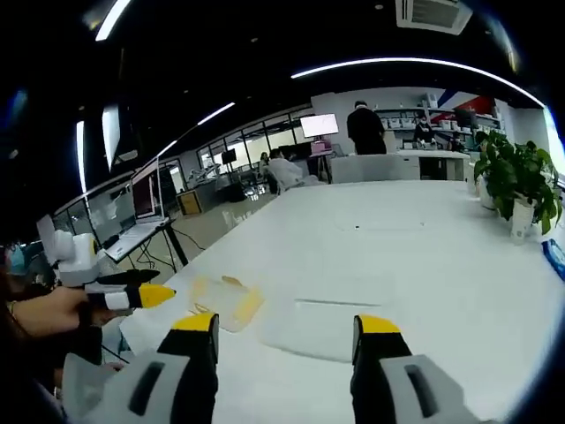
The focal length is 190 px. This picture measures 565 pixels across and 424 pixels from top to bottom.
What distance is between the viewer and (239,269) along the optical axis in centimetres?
46.8

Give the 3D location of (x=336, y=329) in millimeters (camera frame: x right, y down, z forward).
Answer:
(82, 159, 246)

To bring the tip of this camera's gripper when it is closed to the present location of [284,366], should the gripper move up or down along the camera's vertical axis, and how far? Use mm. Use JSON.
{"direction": "down", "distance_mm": 141}

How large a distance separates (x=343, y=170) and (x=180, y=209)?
5272 mm

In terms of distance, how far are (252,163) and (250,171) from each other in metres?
0.289

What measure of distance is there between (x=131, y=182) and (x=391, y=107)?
500.6 cm

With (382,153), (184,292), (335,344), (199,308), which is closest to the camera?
(335,344)

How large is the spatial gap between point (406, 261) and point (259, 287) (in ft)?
1.067

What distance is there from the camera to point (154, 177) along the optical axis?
0.549 meters

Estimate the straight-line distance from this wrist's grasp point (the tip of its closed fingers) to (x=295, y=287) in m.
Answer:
0.245

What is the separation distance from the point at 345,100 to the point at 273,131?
2244 mm

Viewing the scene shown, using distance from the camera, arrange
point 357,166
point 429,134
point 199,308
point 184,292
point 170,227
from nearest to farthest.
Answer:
point 199,308 → point 184,292 → point 170,227 → point 357,166 → point 429,134

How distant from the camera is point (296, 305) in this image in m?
0.317

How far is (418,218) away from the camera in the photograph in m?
0.477

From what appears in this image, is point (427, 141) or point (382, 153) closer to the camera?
point (382, 153)

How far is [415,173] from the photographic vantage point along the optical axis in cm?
205.8

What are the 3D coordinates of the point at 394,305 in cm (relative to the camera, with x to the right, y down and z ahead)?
(18.5, 13.1, 25.0)

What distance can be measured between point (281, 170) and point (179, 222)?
10.912ft

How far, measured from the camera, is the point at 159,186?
54.4 cm

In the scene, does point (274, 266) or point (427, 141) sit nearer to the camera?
point (274, 266)

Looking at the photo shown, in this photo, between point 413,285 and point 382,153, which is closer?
point 413,285

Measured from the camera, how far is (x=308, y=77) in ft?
10.478

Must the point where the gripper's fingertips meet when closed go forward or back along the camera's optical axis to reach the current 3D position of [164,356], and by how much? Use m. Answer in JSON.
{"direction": "back", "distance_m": 0.076}

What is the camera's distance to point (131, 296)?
0.165 m

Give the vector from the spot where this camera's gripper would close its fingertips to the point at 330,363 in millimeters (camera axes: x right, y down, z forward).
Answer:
(52, 130, 68)

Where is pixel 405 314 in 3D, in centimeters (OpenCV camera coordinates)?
(19.5, 14.0, 22.5)

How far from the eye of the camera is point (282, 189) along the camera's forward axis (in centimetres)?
239.6
